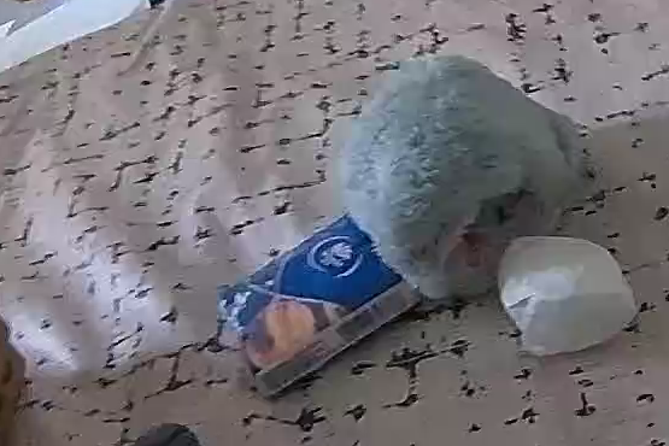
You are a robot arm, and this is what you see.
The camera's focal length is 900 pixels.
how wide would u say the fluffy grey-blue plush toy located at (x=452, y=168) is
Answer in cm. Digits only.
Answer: 7.9
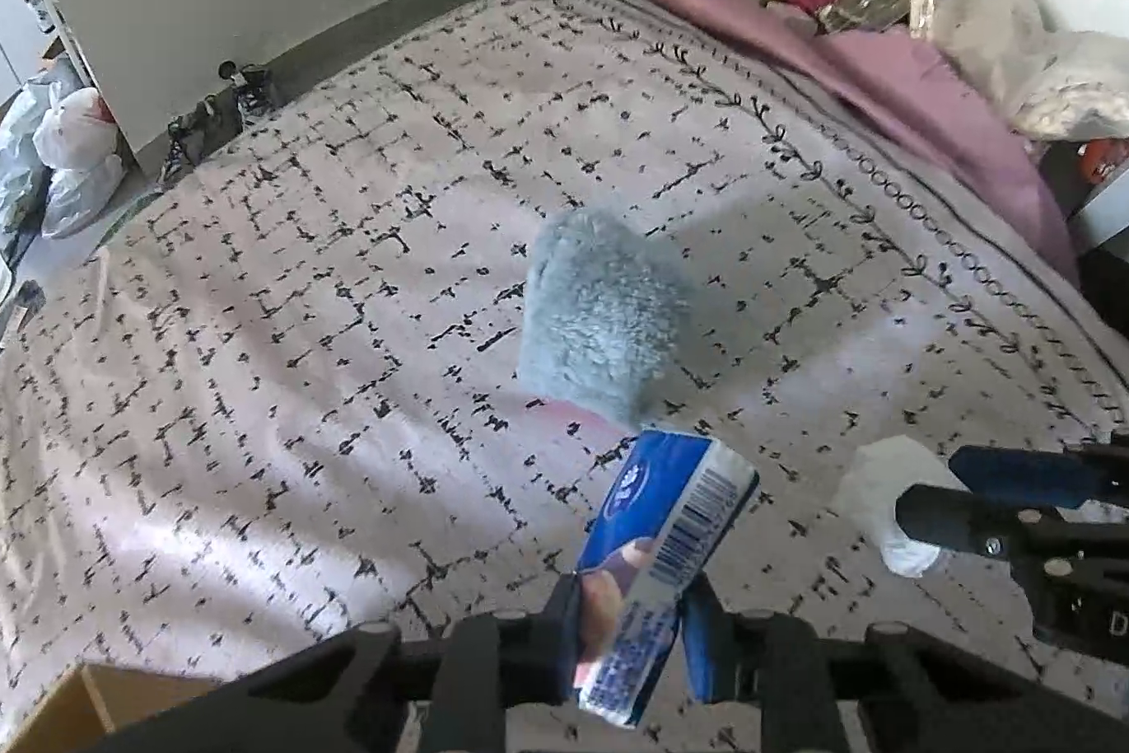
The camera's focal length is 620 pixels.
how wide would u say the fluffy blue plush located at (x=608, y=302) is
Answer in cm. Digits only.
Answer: 6.0
